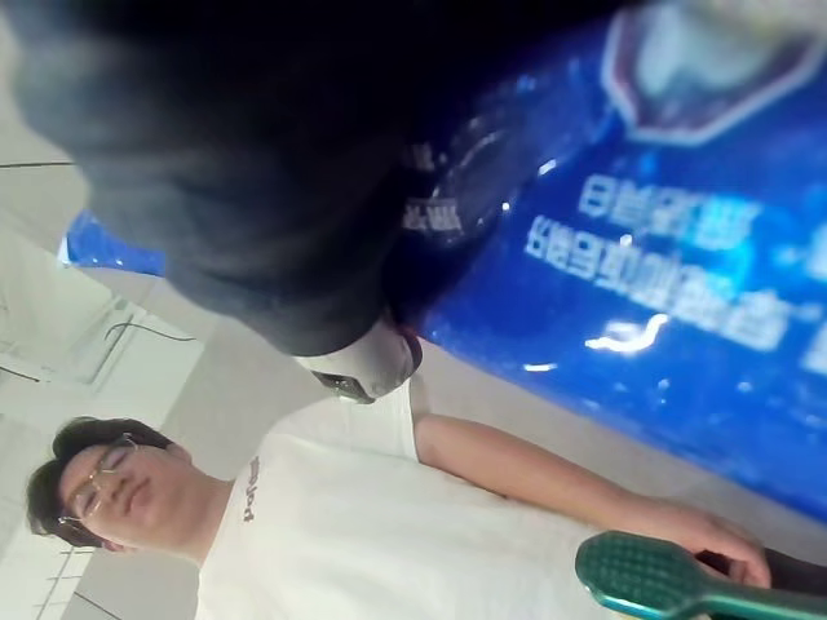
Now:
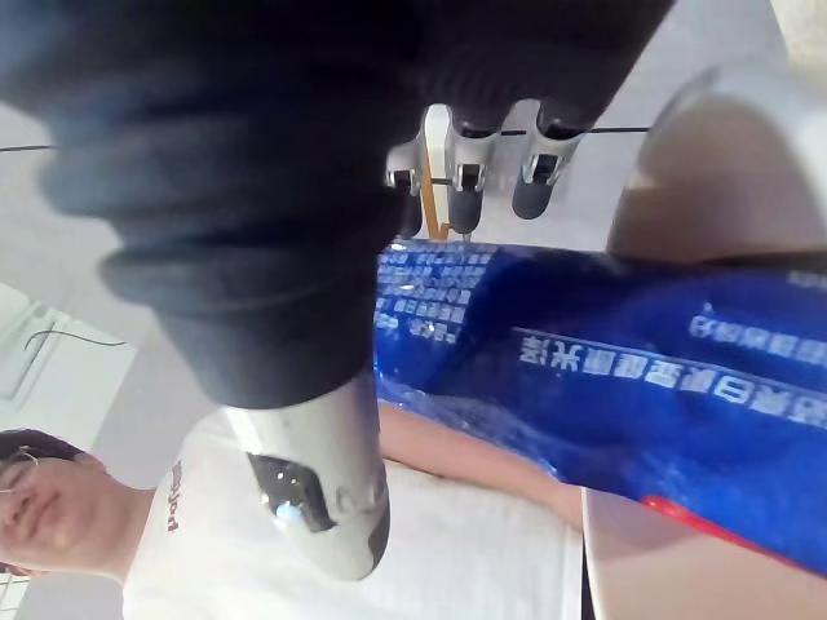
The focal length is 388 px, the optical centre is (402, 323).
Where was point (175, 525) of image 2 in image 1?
[250, 516]
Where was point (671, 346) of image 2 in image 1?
moved
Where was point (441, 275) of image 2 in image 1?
moved
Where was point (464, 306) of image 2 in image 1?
moved
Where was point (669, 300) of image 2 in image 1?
moved
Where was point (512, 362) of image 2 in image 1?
moved
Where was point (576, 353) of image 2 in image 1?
moved
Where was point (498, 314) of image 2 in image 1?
moved
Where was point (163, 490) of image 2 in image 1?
[242, 482]
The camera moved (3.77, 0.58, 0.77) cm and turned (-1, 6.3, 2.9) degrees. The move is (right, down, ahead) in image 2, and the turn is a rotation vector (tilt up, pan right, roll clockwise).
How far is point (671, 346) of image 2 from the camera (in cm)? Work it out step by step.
In image 1: it moved, so can't triangulate
Depth by eye ≈ 8.1 cm
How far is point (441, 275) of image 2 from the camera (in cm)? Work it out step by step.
In image 1: it moved, so can't triangulate
Depth by eye ≈ 12.1 cm
